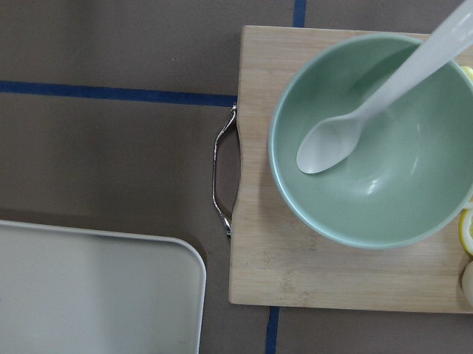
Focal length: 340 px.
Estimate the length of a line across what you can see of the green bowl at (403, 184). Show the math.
True size ~ 13.5 cm
Opposite edges: (370, 35), (370, 248)
Size in pixels = 248 - 35 = 213 px
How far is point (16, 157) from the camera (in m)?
0.303
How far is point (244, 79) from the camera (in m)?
0.282
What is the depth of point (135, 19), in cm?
29.0
